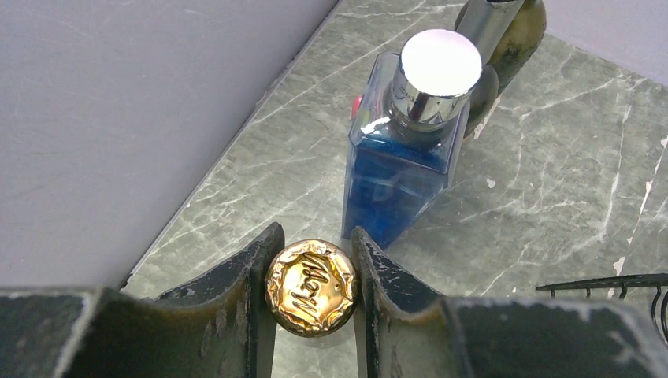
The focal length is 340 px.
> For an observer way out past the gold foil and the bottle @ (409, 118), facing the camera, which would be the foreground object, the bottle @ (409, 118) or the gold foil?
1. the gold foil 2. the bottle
2.
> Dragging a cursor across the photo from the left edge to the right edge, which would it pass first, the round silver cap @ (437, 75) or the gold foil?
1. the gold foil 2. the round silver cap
1.
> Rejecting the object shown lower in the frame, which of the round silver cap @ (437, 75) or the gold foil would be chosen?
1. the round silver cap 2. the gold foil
1.
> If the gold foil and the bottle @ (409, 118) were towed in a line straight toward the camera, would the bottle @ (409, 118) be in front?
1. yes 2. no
2.
